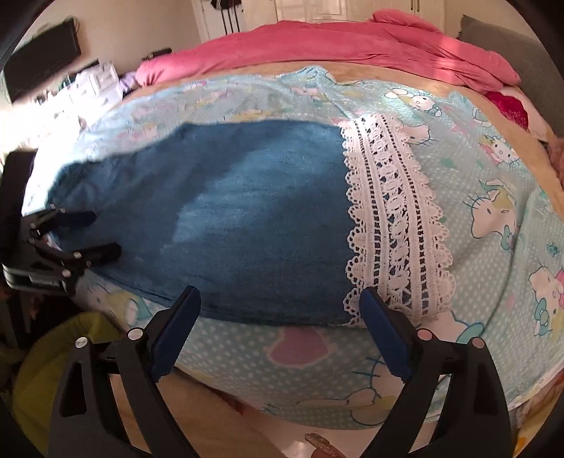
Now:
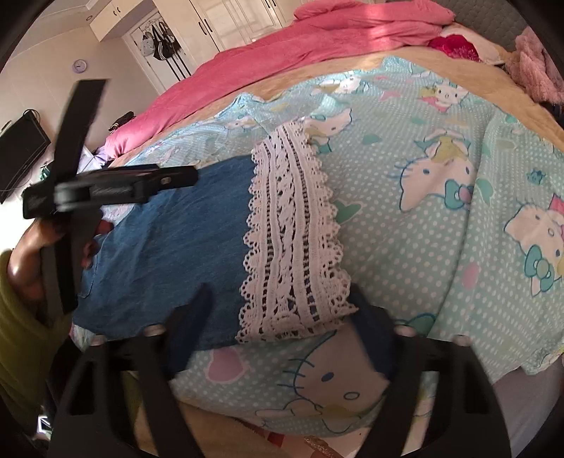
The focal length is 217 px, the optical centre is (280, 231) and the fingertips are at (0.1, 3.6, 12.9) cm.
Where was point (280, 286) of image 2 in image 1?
[394, 278]
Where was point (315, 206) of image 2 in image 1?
[423, 204]
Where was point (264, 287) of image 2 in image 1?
[374, 275]
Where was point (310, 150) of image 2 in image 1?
[409, 150]
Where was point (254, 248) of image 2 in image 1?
[360, 226]
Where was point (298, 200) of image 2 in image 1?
[407, 193]
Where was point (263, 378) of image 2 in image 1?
[347, 363]
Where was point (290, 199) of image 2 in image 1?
[400, 190]
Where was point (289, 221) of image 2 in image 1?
[400, 211]
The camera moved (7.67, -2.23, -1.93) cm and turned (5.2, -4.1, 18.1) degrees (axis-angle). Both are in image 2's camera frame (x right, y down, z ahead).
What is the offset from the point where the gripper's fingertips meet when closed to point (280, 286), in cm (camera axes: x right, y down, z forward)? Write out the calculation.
In image 1: (394, 278)
Lens distortion: too large to triangulate
Depth ≈ 11.8 cm
Right of the camera = (x − centre x) × depth ÷ focal length = (280 − 280) × 11.8 ÷ 217 = 0.0 cm
Down from the camera = (y − centre y) × depth ÷ focal length = (286 − 231) × 11.8 ÷ 217 = 3.0 cm
From the fingertips = (right, down, depth) − fingertips = (0.0, 3.0, 11.8) − (0.1, 3.6, 12.9) = (-0.1, -0.6, -1.1) cm
Between the fingers? yes
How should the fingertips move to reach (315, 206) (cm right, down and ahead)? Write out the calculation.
In image 1: (423, 204)
Lens distortion: too large to triangulate
Depth ≈ 14.0 cm
Right of the camera = (x − centre x) × depth ÷ focal length = (315 − 280) × 14.0 ÷ 217 = 2.3 cm
Down from the camera = (y − centre y) × depth ÷ focal length = (206 − 231) × 14.0 ÷ 217 = -1.6 cm
From the fingertips = (right, down, depth) − fingertips = (2.3, -1.6, 14.0) − (0.1, 3.6, 12.9) = (2.2, -5.2, 1.1) cm
Between the fingers? no
